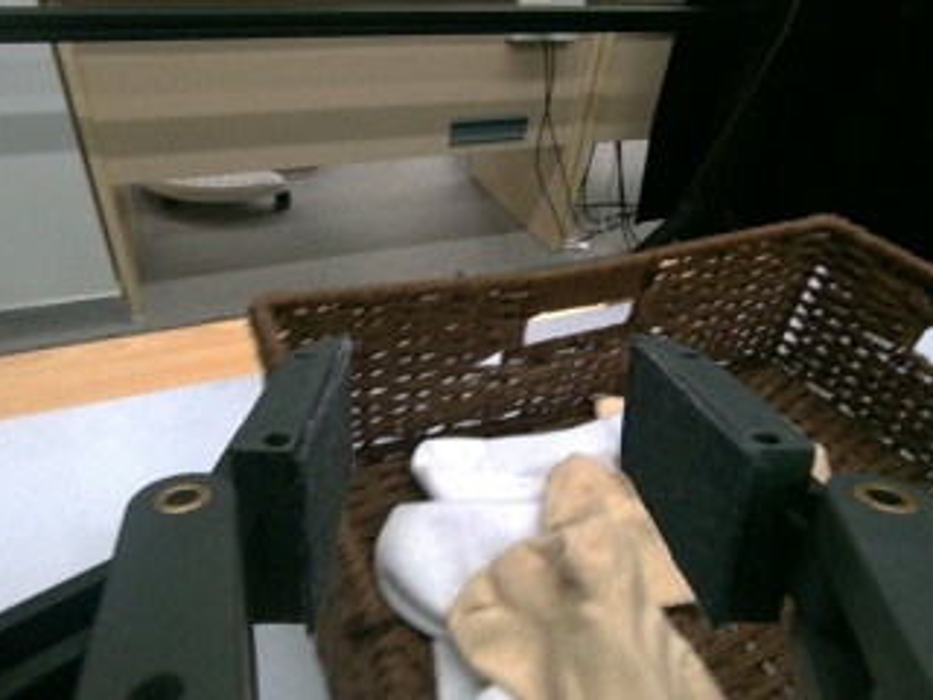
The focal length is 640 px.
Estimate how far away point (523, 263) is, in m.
1.866
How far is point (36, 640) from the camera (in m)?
0.062
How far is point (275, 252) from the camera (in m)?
1.828
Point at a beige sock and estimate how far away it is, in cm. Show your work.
Pixel: (561, 631)
Edges: (467, 655), (648, 576)
Span in pixels = sqrt((648 - 467)^2 + (655 - 576)^2) = 197 px
Real span ≈ 8.8 cm
Depth = focal length * real span / span in pixels = 640 * 8.8 / 197 = 28.6 cm
